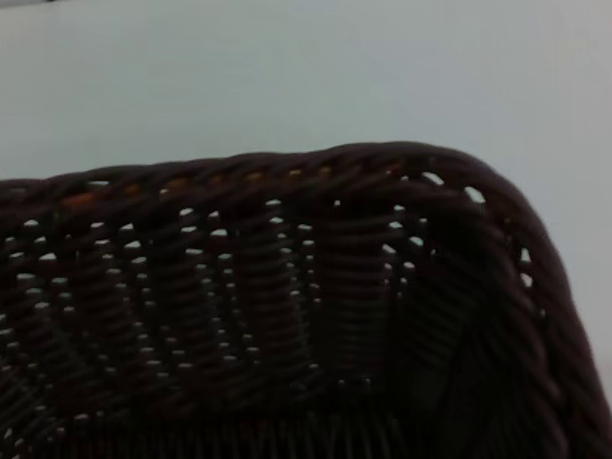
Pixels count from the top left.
Query: 80 cm — is point (x=571, y=85) closer than that to the camera? Yes or no?
Result: Yes
Query: how about point (x=331, y=91), is it farther than 90 cm from the camera
Yes or no?
Result: No
Query: Compute the depth of point (x=180, y=51) in camera coordinates. I need it in cm.
Result: ~40.8 cm
Query: Estimate the camera's range to point (x=541, y=39). I need it in cm.
Result: ~39.2 cm
Query: What's the 3D distance point (x=331, y=91) to point (x=181, y=106) (cm)?
Result: ~6.6 cm
Query: what's the real distance point (x=541, y=39) to point (x=606, y=34)
I need it in cm.
Result: ~2.6 cm
Query: For this image, is point (x=606, y=34) less than 30 cm away from the camera? Yes or no?
Result: No
Query: Checking: how far is point (x=181, y=106) from my camera right now (cm)?
Result: ~39.3 cm
